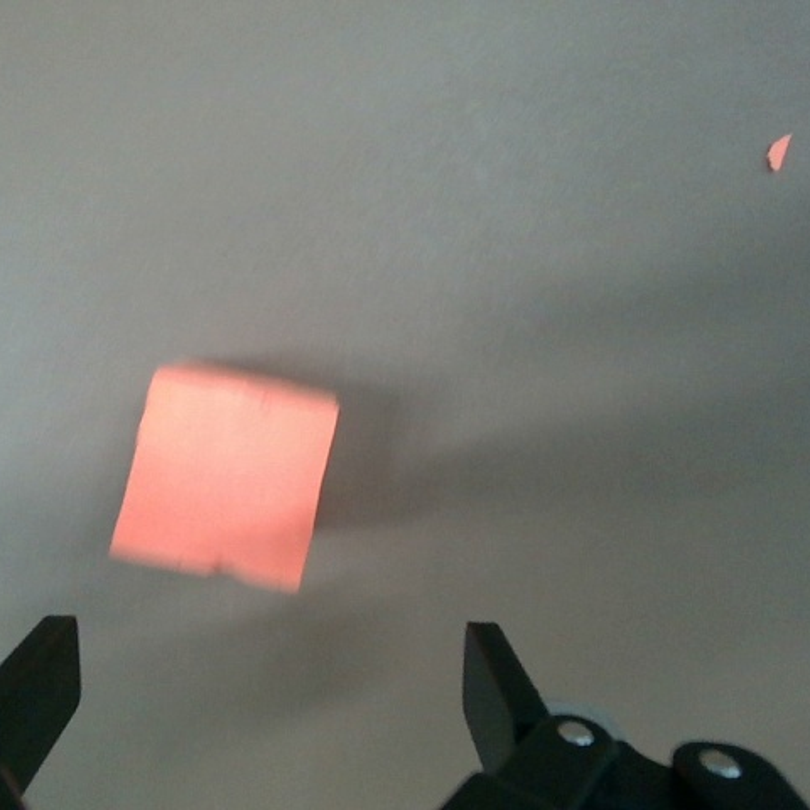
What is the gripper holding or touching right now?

Nothing; it's open and empty

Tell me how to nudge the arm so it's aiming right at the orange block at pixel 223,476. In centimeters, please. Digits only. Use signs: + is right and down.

-1.8, -3.9

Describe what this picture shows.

An open black gripper is over a plain grey surface with a squarish salmon-pink piece and a tiny scrap of a similar colour on it.

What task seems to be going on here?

Probably picking up the salmon-pink piece

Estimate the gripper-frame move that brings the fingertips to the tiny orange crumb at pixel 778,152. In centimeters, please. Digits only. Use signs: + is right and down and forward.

18.9, -15.4, 9.9

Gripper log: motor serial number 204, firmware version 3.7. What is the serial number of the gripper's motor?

The gripper's motor has serial number 204.

